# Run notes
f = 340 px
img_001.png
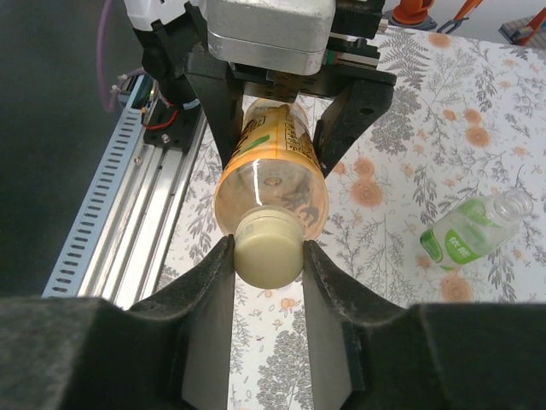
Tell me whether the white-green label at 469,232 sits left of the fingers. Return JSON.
{"answer": false}
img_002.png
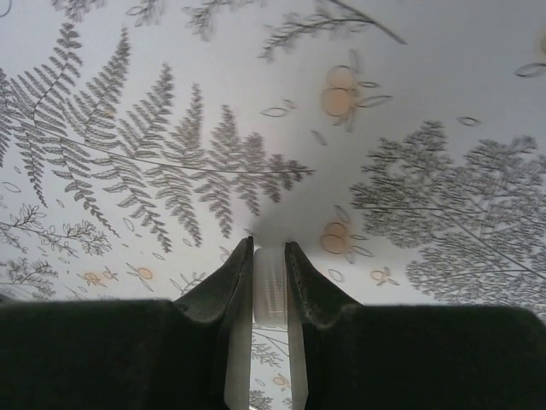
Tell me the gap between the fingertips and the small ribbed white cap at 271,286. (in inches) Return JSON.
{"answer_in": 0.7}
